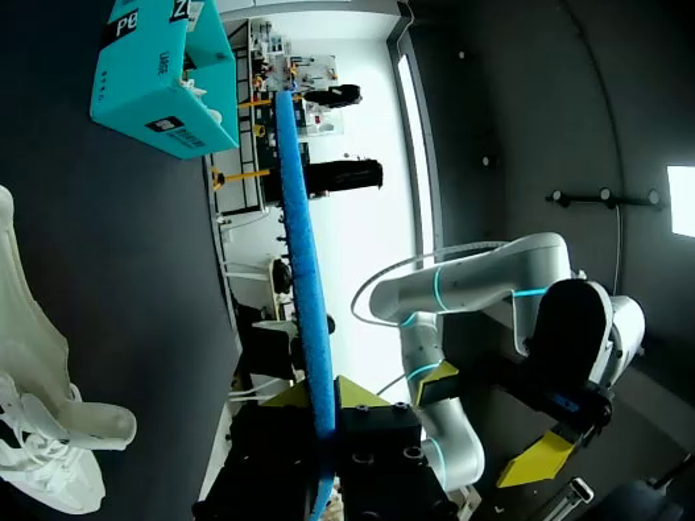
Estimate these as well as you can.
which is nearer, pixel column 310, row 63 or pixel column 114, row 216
pixel column 114, row 216

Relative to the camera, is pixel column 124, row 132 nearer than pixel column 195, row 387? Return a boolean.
true

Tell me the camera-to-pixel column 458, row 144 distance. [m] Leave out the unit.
2.94

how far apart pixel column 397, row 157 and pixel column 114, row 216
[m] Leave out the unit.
3.38

